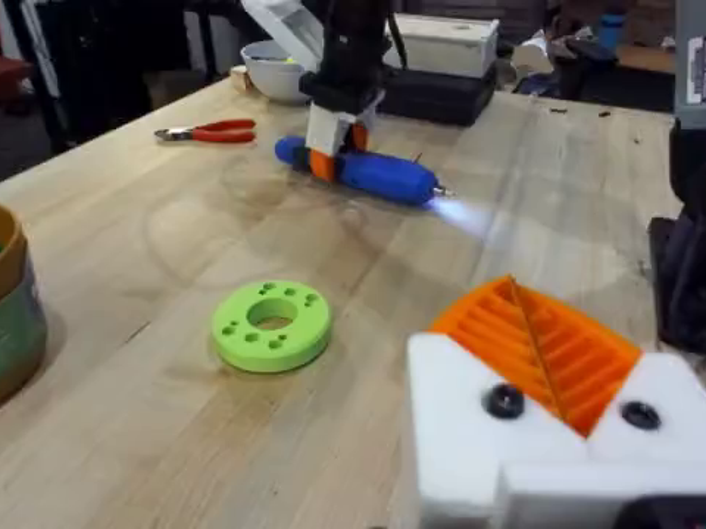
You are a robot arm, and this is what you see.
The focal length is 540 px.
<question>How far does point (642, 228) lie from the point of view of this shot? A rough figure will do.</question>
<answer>55 centimeters.</answer>
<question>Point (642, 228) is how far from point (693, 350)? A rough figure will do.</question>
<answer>19 centimeters.</answer>
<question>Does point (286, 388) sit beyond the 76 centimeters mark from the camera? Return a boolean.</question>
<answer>False</answer>
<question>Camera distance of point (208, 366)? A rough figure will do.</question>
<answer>39 centimeters.</answer>
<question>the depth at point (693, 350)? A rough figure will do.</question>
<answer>40 centimeters.</answer>
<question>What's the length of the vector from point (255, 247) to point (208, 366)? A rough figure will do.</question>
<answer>16 centimeters.</answer>
